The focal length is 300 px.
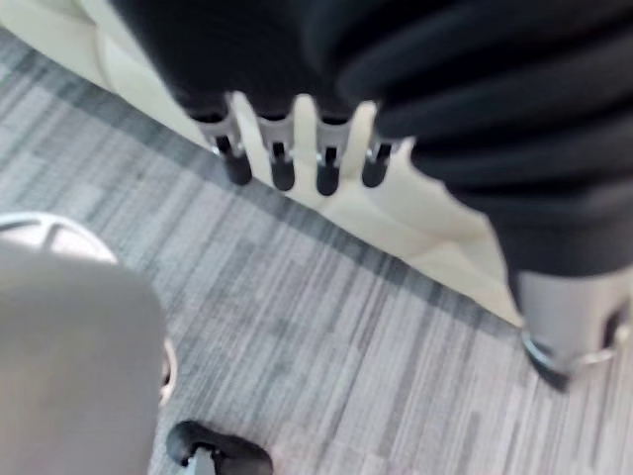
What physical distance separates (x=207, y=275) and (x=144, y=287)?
40.7 centimetres

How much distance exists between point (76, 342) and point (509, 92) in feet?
0.610

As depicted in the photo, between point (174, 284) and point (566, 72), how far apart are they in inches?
23.66

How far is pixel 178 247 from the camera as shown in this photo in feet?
1.865

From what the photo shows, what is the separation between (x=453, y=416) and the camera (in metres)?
0.691

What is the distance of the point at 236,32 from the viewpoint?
8.2cm

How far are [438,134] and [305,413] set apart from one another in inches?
24.68

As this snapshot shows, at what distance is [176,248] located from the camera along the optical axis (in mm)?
567

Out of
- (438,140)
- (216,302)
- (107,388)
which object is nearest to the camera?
(438,140)

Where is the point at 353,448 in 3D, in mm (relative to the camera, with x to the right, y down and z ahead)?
(58, 405, 600)

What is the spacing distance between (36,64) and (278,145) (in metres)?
0.744

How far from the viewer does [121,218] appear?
21.57 inches

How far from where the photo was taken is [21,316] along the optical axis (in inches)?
4.69

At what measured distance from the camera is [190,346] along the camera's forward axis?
54.5cm

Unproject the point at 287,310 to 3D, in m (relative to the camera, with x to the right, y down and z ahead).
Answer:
(-0.076, 0.129, 0.606)

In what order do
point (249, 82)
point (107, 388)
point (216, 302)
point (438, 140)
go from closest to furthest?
point (438, 140)
point (249, 82)
point (107, 388)
point (216, 302)

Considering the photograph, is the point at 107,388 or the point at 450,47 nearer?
the point at 450,47

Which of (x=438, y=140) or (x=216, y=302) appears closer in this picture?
(x=438, y=140)

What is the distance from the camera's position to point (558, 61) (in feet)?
0.207

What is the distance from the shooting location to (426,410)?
670 millimetres

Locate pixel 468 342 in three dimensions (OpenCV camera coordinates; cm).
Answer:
(35.3, 23.6, 73.3)

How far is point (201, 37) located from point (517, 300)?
15.0 cm

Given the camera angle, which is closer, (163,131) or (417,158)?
(417,158)
